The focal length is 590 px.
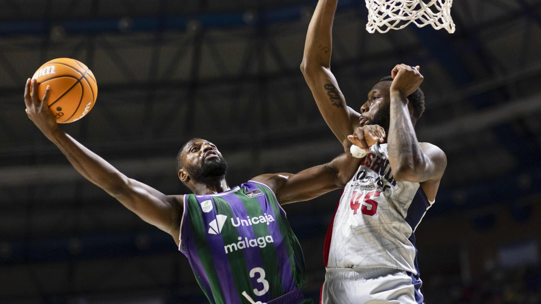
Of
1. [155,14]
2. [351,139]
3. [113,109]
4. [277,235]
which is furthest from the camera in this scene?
[113,109]

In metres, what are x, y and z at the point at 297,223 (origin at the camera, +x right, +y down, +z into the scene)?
(0.75, 2.01, 16.59)

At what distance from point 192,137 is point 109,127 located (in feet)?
10.5

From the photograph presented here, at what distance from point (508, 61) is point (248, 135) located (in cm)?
675

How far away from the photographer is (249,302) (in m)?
3.88

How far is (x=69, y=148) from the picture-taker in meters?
3.60

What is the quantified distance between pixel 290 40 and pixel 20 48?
22.3 feet

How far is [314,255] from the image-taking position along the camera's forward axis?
62.5 ft

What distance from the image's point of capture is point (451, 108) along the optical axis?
53.0 ft

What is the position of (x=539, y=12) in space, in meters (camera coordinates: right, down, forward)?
(5.61, -2.91, 12.30)

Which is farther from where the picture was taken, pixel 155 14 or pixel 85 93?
pixel 155 14

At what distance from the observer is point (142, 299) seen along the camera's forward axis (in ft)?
61.0

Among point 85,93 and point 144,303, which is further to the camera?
point 144,303

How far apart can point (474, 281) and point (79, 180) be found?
34.6ft

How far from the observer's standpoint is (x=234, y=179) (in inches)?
697

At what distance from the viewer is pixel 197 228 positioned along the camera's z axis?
402cm

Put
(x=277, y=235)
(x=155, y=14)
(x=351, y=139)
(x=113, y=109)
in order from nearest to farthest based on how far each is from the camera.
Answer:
(x=351, y=139), (x=277, y=235), (x=155, y=14), (x=113, y=109)

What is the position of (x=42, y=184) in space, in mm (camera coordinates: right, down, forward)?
(-6193, 881, 15969)

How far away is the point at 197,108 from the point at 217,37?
273cm

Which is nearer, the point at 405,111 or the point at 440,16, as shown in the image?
the point at 405,111

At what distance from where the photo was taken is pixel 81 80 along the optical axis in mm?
4008

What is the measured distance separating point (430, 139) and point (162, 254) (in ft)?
27.0

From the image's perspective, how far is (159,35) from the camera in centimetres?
1438
